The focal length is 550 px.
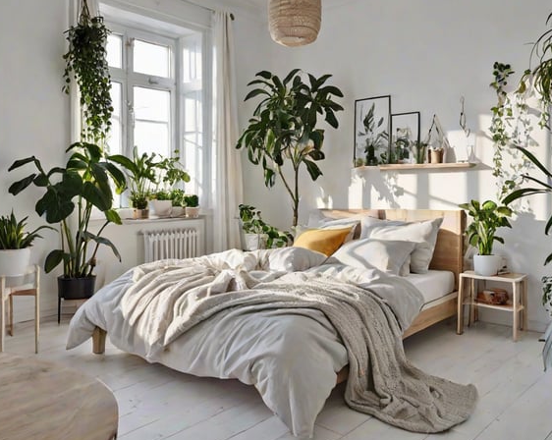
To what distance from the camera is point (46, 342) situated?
3876 millimetres

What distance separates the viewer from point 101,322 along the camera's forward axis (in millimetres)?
3375

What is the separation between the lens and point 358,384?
9.20 ft

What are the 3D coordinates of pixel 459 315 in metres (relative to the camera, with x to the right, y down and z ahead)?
(1.39, 0.73, 4.19)

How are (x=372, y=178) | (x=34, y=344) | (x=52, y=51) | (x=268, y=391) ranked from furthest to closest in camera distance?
(x=372, y=178) > (x=52, y=51) > (x=34, y=344) > (x=268, y=391)

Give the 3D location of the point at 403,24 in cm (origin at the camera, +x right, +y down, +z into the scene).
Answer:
(116, -178, 496)

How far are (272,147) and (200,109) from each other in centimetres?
104

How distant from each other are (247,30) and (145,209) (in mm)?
2310

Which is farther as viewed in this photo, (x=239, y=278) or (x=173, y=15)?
(x=173, y=15)

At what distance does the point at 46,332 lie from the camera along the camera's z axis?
13.5 feet

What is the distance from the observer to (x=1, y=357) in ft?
3.91

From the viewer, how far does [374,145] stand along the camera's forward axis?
517 cm

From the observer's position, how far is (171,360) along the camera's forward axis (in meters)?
2.98

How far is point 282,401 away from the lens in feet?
8.05

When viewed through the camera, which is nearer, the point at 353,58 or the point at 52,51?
the point at 52,51

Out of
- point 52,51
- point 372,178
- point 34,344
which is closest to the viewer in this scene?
point 34,344

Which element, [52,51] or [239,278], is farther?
[52,51]

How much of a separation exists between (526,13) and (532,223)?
65.0 inches

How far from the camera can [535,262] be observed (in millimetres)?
4315

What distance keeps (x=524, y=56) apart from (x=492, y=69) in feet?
0.82

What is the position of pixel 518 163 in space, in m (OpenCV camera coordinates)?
(1.93, -0.45, 4.37)

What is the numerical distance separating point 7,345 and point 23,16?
2507 millimetres

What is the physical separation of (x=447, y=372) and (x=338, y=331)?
37.7 inches
